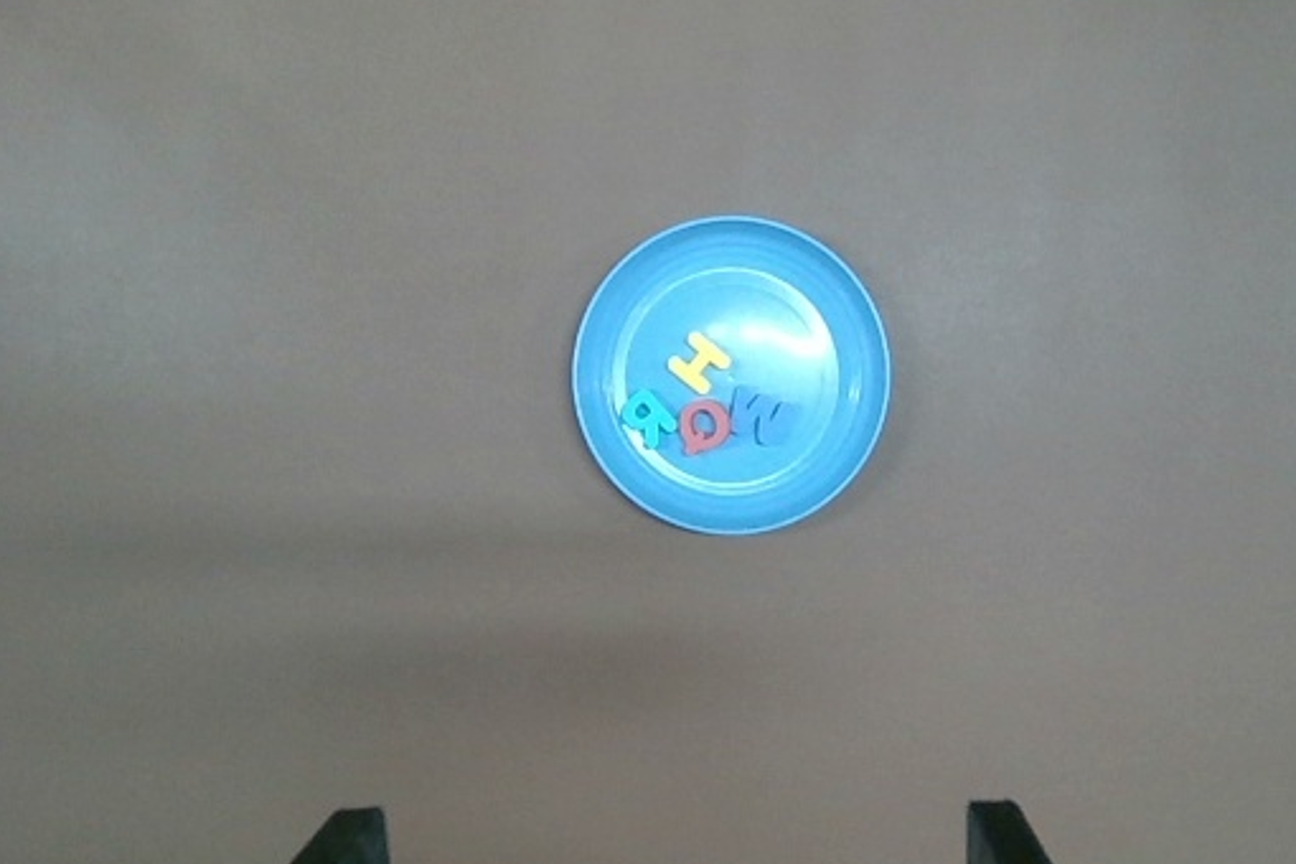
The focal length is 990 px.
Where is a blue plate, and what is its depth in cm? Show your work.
Location: (730, 377)
Edges: (573, 374), (888, 374)
Span in the image = 888 - 573 = 315 px
Physical span ~ 19.7 cm
Distance = focal length * physical span / span in the image = 990 * 19.7 / 315 = 61.9 cm
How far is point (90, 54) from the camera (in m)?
0.620
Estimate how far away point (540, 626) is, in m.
0.646
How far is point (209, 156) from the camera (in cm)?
62.5
